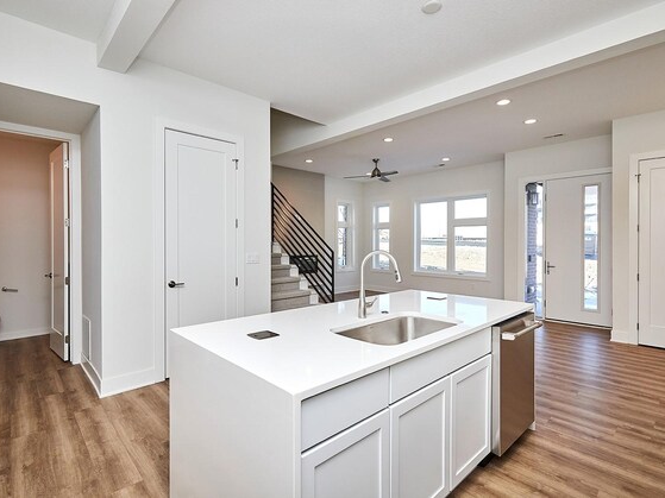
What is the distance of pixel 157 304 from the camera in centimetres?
329

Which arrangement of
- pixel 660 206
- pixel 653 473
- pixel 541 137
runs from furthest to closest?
pixel 541 137
pixel 660 206
pixel 653 473

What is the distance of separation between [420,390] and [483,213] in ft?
21.5

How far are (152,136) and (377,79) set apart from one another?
7.24 feet

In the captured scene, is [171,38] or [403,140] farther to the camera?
[403,140]

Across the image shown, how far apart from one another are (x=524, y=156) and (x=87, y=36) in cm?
608

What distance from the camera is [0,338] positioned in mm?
4582

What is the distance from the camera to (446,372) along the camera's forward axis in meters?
1.72

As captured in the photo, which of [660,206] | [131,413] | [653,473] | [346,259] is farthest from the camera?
[346,259]

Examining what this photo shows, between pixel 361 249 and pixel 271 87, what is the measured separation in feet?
19.9

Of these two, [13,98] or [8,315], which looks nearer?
[13,98]

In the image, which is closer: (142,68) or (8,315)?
(142,68)

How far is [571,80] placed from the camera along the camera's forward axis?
3518 mm

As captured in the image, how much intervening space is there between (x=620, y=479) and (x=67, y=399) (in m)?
3.86

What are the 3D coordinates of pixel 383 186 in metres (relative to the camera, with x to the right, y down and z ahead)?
(1.28, -1.58, 9.04)

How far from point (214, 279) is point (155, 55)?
209 centimetres

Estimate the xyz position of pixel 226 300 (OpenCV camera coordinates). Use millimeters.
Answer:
(-1096, 530, 3732)

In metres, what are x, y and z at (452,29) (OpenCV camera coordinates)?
(0.91, -1.67, 2.75)

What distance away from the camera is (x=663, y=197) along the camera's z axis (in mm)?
4323

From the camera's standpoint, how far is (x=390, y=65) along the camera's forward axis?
333cm

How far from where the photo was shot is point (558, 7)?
98.2 inches

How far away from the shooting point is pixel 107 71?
303 cm

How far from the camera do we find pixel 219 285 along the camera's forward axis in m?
3.68
